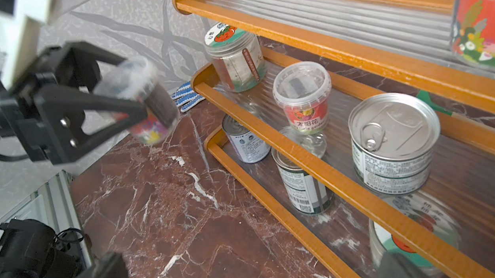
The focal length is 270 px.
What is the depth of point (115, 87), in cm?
26.4
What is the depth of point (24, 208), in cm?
67.7
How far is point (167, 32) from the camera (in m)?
0.794
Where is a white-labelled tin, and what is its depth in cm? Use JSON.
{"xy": [250, 145], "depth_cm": 49.3}
